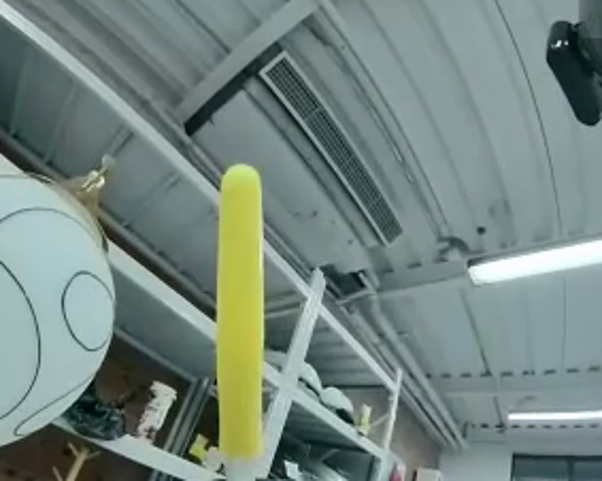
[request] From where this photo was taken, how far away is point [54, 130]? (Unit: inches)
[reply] 42.8 in.
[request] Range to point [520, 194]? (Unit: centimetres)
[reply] 198.6 cm.
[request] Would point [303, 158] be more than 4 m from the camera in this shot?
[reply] No.
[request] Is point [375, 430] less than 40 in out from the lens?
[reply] No.
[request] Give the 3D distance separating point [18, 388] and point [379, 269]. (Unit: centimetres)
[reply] 286.0 cm.
